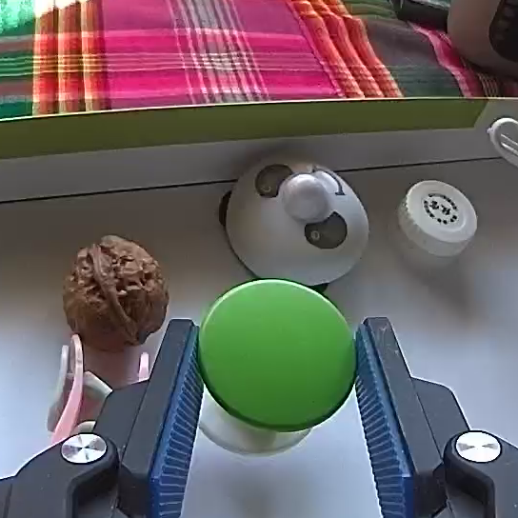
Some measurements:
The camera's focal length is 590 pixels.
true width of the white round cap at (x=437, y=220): 0.027 meters
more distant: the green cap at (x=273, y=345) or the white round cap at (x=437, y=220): The white round cap
